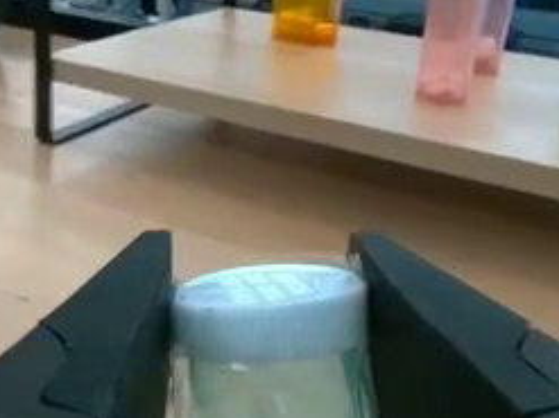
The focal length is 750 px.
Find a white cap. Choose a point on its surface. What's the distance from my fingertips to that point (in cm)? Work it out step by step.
Where the fingertips would meet: at (267, 258), depth ≈ 10.9 cm
White cap: at (261, 315), depth ≈ 9.1 cm
Ahead = object depth - fingertip depth = 9.1 - 10.9 = -1.8 cm
Right of the fingertips ≈ -0.3 cm
Down from the fingertips ≈ 0.4 cm
Distance = √(ahead² + right² + down²) = √((-1.8)² + (-0.3)² + 0.4²) = 1.9 cm
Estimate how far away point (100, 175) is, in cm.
33.1
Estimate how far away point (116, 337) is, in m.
0.07
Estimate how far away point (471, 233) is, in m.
0.29
